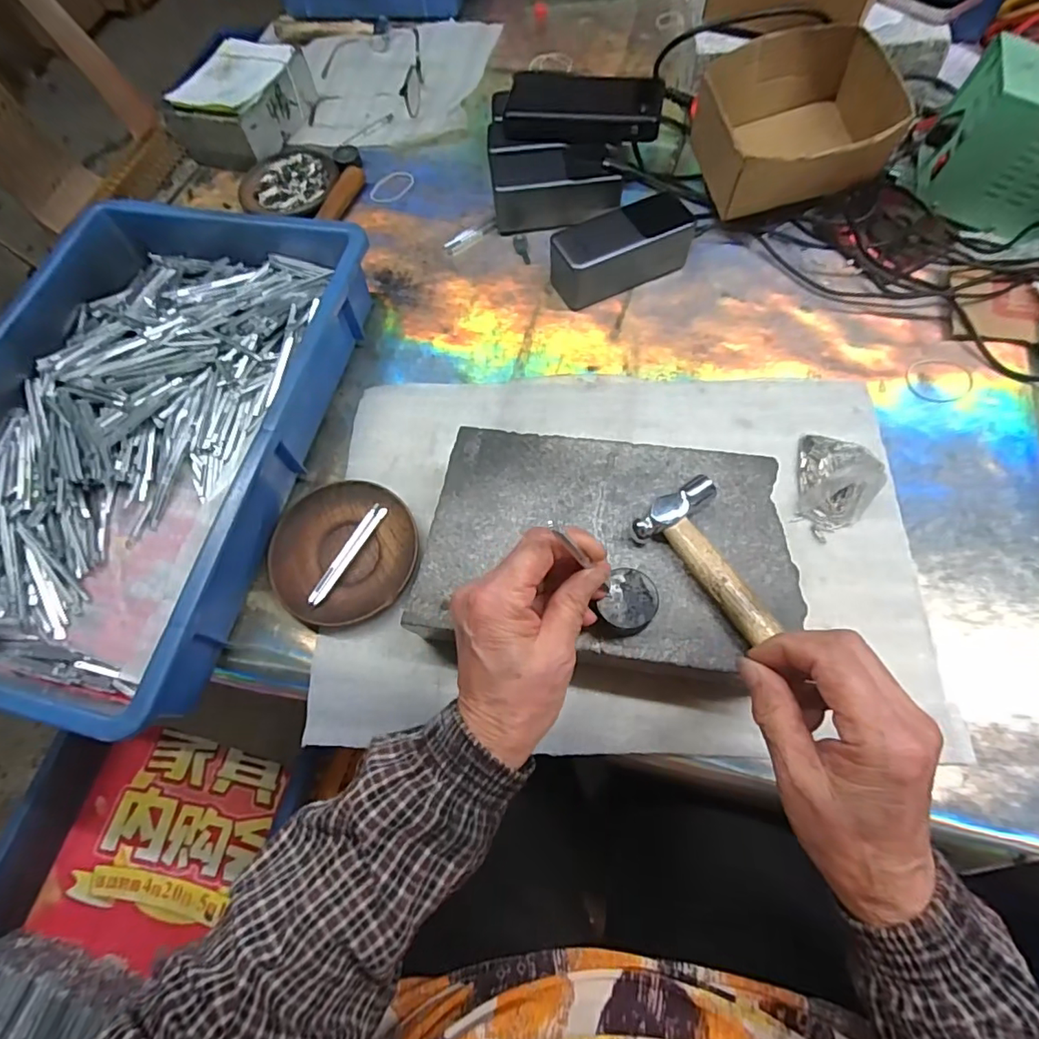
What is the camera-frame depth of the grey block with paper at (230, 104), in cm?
64.6
